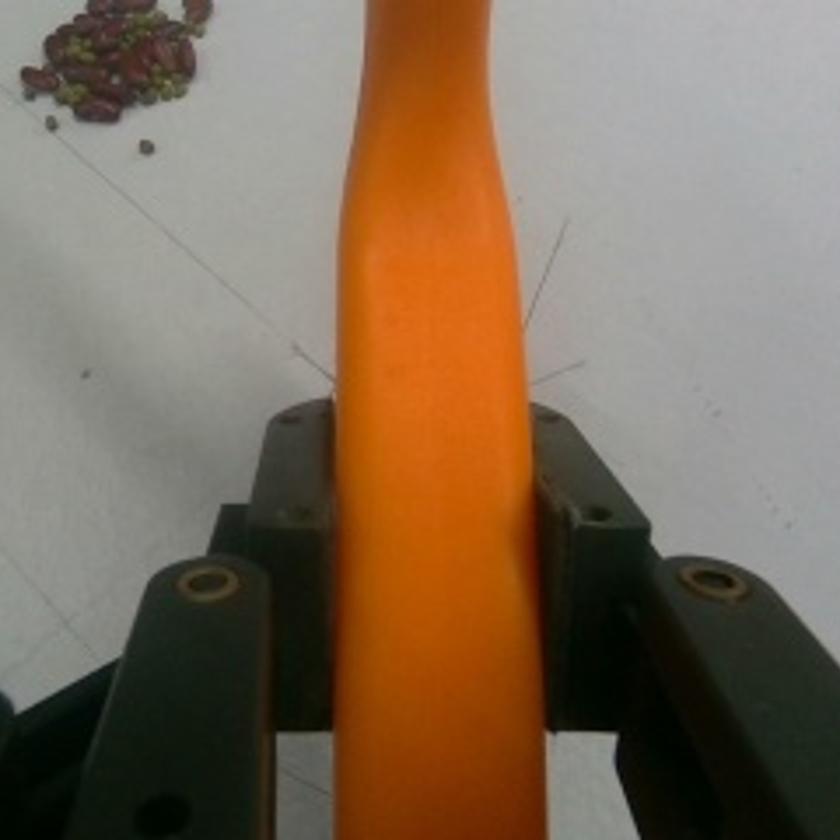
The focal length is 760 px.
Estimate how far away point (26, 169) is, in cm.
23.7
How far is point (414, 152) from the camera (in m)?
0.099
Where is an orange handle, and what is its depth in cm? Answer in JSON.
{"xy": [442, 778], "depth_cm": 7.5}
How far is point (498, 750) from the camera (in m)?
0.076
